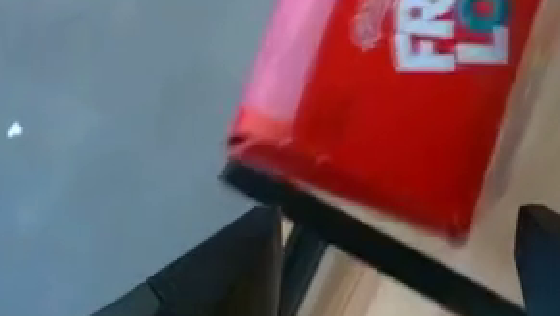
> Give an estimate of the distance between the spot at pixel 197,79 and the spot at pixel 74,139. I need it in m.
roughly 0.341 m
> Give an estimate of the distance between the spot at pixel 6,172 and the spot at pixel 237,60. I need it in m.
roughly 0.650 m
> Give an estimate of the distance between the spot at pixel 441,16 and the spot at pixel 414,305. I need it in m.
roughly 0.295 m
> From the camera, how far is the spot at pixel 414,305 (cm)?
roughly 35.5 cm
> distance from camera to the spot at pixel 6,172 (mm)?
roughly 1556 mm
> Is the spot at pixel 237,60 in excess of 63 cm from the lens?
yep
